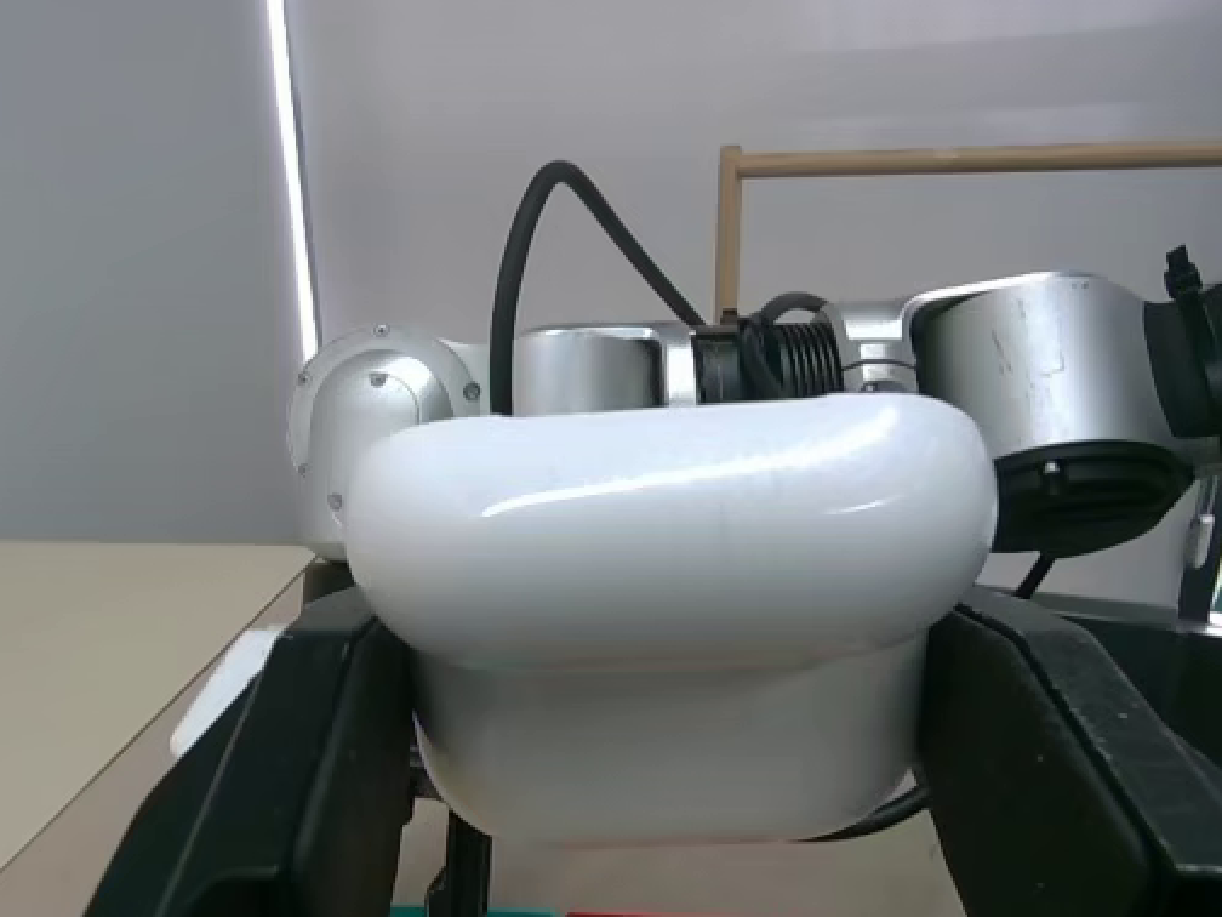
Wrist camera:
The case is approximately 45 mm in width.
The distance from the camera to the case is 75 mm.
